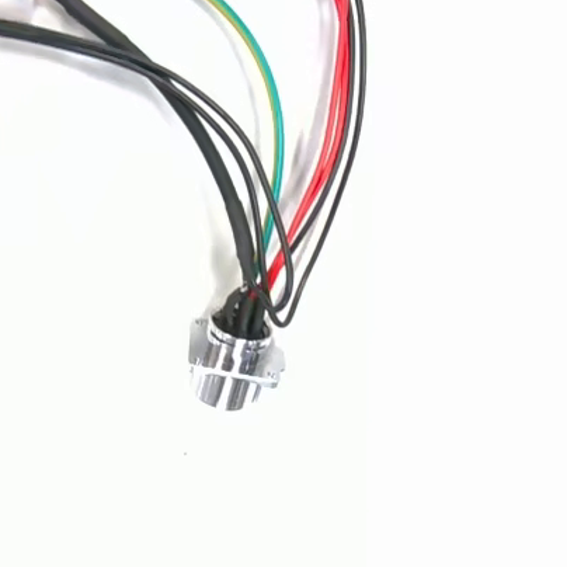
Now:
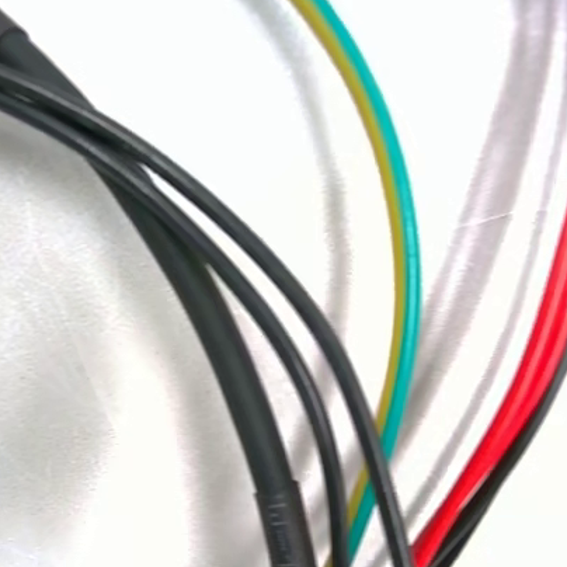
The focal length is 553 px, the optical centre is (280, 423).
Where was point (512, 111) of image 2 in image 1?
[322, 50]
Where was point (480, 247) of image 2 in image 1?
[317, 111]
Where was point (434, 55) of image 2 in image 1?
[286, 29]
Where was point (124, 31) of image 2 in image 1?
[162, 31]
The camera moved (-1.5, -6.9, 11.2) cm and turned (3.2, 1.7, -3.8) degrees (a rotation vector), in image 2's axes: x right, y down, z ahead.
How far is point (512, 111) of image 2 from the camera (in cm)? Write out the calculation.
Match in image 1: (322, 50)
Lens distortion: too large to triangulate
Depth by eye ~ 7.4 cm
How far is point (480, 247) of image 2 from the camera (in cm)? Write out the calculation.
Match in image 1: (317, 111)
Lens distortion: small
With the camera's turn undone = (317, 111) rotated by (-3.2, -1.7, 3.8) degrees = (319, 154)
Shift in x = 319 - 480 = -161 px
Pixels from centre = 319 - 280 = 39 px
Depth = (focal length * move right - pixels from centre * move ahead) / shift = (553 * (-1.5) - 39 * 11.2) / (-161) = (-829.5 - 436.8) / (-161) = -1266.3 / (-161) = 7.9 cm
